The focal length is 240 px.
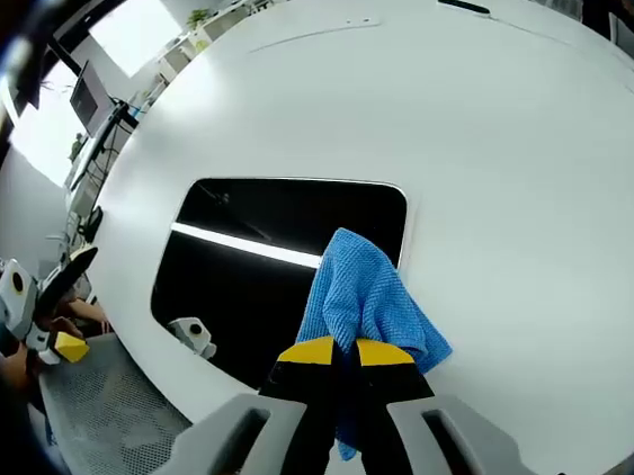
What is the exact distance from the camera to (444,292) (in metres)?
0.123

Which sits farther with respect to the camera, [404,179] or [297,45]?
[297,45]

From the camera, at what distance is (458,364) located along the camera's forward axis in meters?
0.105

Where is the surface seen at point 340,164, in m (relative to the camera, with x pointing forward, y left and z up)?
(0.181, -0.018, 0.058)

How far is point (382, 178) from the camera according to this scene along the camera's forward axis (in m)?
0.163

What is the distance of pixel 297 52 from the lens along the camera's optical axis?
306mm

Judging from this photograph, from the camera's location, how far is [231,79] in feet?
1.148

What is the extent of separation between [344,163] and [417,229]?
3.09 inches

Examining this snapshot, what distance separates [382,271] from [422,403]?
0.070 metres

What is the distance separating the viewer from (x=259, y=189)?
19.5 cm

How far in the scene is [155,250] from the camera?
9.36 inches

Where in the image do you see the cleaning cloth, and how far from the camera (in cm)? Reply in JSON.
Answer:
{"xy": [367, 302], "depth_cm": 11.0}

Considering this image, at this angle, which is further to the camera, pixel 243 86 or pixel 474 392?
pixel 243 86

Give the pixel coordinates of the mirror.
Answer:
(269,268)

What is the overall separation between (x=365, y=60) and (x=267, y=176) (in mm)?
202

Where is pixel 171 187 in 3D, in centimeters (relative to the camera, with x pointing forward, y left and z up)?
(27.1, 19.7, 6.5)

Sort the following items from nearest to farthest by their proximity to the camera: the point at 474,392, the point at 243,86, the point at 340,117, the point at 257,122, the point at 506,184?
the point at 474,392, the point at 506,184, the point at 340,117, the point at 257,122, the point at 243,86

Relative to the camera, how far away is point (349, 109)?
0.203 m

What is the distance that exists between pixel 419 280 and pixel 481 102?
18.1 cm
